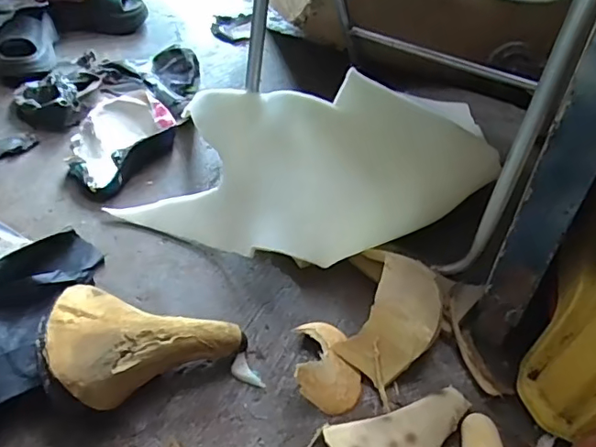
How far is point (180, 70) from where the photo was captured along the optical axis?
1.12 meters

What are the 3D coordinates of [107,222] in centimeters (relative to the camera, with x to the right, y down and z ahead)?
(-30.7, -0.2, 84.6)

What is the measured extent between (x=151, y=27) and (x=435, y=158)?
83.3 centimetres

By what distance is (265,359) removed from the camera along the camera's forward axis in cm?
68.8

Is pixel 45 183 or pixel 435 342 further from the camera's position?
pixel 45 183

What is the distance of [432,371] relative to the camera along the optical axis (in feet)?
2.24

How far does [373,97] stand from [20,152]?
659 millimetres

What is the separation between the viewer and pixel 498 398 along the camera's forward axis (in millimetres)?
644

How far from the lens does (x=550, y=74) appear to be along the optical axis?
0.57 m

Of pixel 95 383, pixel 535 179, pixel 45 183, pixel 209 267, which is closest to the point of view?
pixel 535 179

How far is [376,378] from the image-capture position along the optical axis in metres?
0.66

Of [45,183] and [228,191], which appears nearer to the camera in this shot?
[228,191]

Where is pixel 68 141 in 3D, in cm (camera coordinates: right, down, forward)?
(-42.8, -15.3, 97.6)

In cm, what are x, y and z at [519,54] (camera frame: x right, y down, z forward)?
(43.7, -33.4, 103.4)

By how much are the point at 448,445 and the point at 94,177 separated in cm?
67.6

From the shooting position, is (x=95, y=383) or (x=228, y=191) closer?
(x=95, y=383)

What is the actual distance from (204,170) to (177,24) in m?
0.51

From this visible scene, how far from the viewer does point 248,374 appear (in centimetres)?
66.9

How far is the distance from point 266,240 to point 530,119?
1.185 ft

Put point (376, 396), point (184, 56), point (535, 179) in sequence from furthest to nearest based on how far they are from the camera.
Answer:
1. point (184, 56)
2. point (376, 396)
3. point (535, 179)

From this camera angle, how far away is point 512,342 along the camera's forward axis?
2.247 feet

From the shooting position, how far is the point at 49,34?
113.7 centimetres

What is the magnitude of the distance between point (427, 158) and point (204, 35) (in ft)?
2.42
